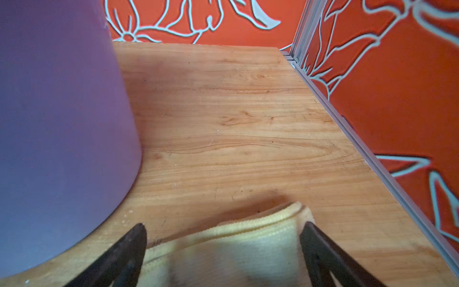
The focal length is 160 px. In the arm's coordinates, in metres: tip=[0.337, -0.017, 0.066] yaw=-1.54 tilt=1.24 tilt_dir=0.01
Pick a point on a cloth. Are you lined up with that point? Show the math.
Cloth: at (246, 252)
Where the gripper would land if lowered straight down: (223, 244)
Gap right in the image ~ 0.016 m
Gap up in the image ~ -0.003 m
Image right, in the arm's axes = (cos(yaw), sin(yaw)) = (cos(-1.54), sin(-1.54)) = (0.031, -1.000)
Image up, in the arm's axes = (-sin(yaw), cos(yaw)) = (1.000, 0.031)
Move = gap right * image right + gap up * image up = 0.016 * (0.031, -1.000) + (-0.003) * (1.000, 0.031) = (-0.003, -0.016) m
New position = tip + move = (0.337, -0.017) + (-0.003, -0.016) = (0.334, -0.033) m
Distance to move = sqrt((-0.003)**2 + (-0.016)**2) = 0.016 m
Lined up (within 0.02 m)? 0.016 < 0.02, so yes
